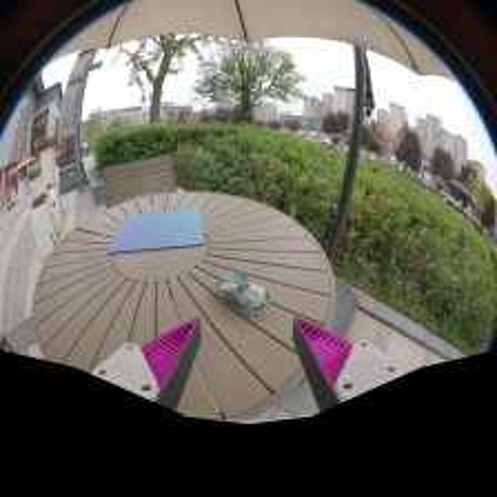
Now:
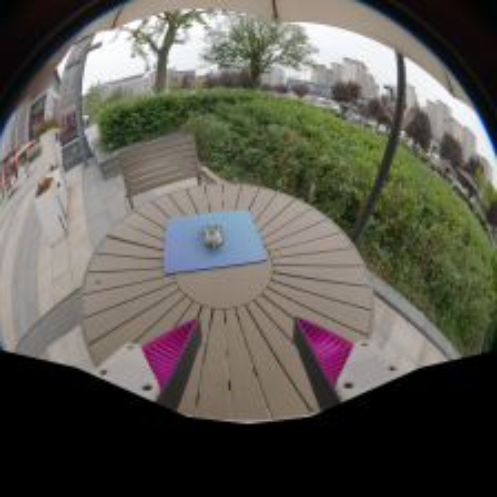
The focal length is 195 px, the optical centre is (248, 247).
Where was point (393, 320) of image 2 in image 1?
[388, 337]
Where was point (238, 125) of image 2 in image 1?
[223, 156]
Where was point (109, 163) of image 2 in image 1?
[101, 189]
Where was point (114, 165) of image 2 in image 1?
[106, 192]
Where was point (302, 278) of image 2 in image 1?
[240, 260]
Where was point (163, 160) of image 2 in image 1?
[141, 179]
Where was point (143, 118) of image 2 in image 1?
[135, 148]
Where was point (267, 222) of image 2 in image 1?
[215, 217]
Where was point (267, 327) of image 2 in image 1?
[183, 302]
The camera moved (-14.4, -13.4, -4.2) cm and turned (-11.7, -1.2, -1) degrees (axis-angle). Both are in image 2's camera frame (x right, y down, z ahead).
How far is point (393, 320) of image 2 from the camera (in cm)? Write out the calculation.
Match in image 1: (388, 337)
Lens distortion: too large to triangulate
Depth ≈ 117.2 cm
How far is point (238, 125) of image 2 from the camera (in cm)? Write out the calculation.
Match in image 1: (223, 156)
Lens distortion: too large to triangulate
Depth ≈ 237.5 cm
